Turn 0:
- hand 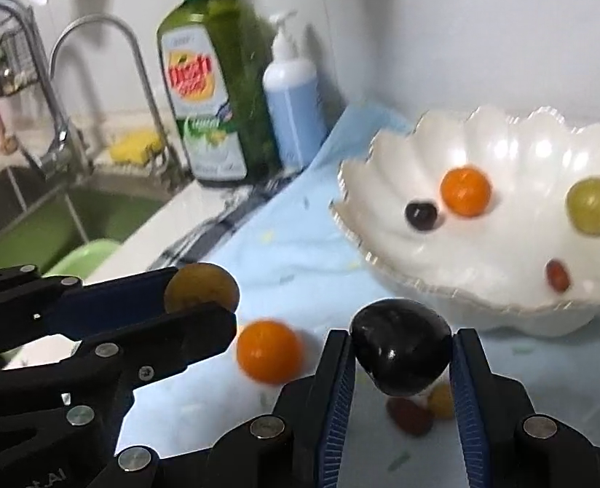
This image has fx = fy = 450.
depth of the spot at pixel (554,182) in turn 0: The camera sees the spot at pixel (554,182) in turn 0 at a depth of 375 mm.
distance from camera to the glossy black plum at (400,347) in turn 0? The camera sees the glossy black plum at (400,347) in turn 0 at a depth of 109 mm.
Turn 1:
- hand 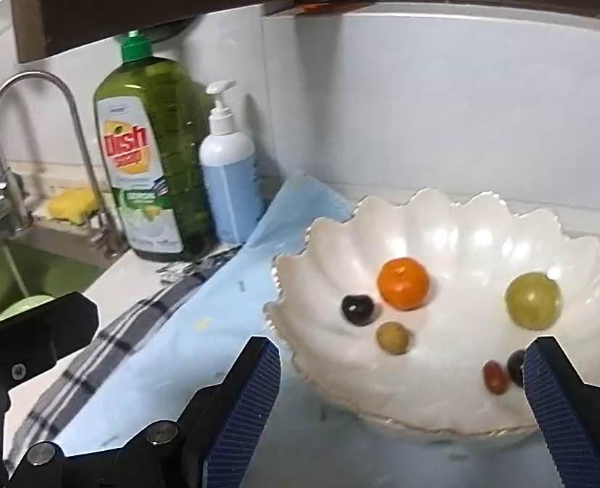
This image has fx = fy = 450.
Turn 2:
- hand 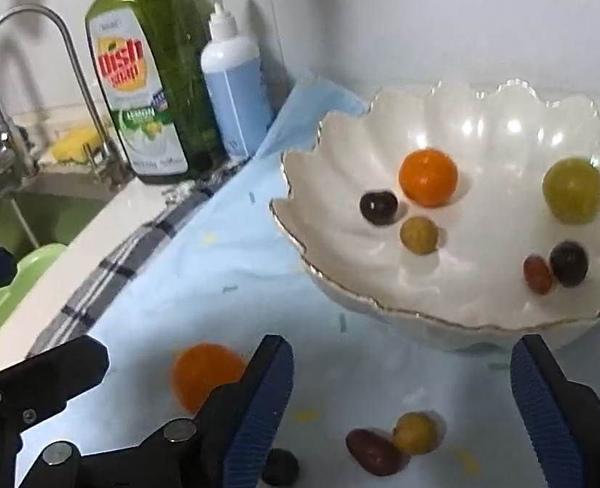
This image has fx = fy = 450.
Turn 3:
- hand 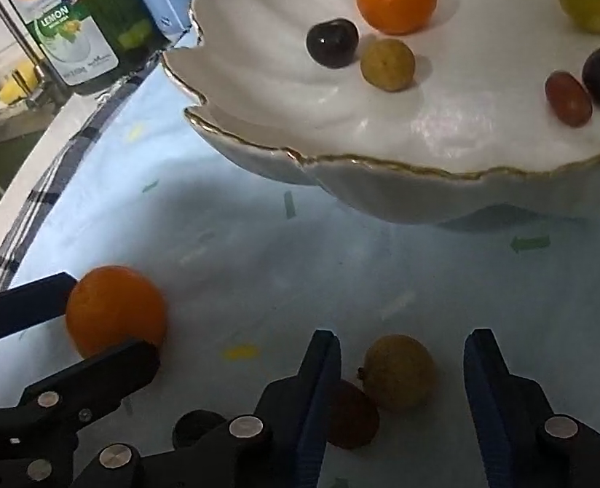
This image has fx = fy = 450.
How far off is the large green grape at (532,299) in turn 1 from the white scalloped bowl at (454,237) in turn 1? From the white scalloped bowl at (454,237) in turn 1 to the large green grape at (532,299) in turn 1 it is 121 mm.
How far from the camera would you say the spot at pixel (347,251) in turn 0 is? The depth at the spot at pixel (347,251) in turn 0 is 385 mm.
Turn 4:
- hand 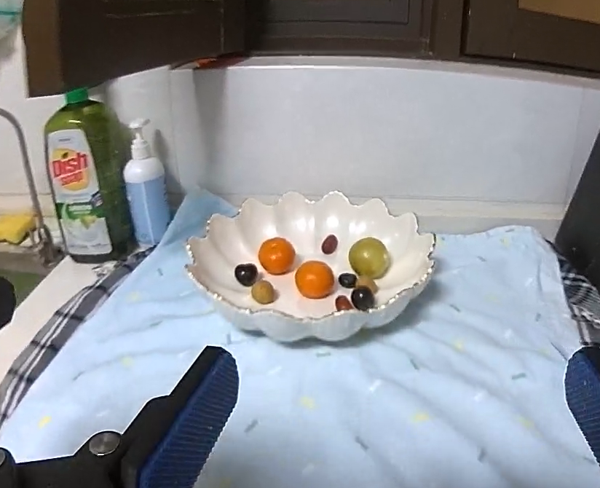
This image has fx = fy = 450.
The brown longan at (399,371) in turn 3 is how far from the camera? The brown longan at (399,371) in turn 3 has a depth from the camera of 124 mm.
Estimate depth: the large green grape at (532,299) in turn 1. The camera is separated from the large green grape at (532,299) in turn 1 by 322 mm.
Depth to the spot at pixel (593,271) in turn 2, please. The depth of the spot at pixel (593,271) in turn 2 is 245 mm.
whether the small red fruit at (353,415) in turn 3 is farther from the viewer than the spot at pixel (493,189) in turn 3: yes
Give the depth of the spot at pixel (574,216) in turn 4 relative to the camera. The estimated depth of the spot at pixel (574,216) in turn 4 from the camera is 523 mm.
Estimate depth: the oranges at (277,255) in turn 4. The oranges at (277,255) in turn 4 appears at a camera distance of 550 mm.
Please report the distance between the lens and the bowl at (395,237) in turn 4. The bowl at (395,237) in turn 4 sits 559 mm from the camera.
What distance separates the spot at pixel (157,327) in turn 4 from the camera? Relative to the camera, the spot at pixel (157,327) in turn 4 sits at a depth of 480 mm.
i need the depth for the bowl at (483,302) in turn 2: Relative to the camera, the bowl at (483,302) in turn 2 sits at a depth of 261 mm.
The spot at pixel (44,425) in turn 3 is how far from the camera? The camera sees the spot at pixel (44,425) in turn 3 at a depth of 105 mm.
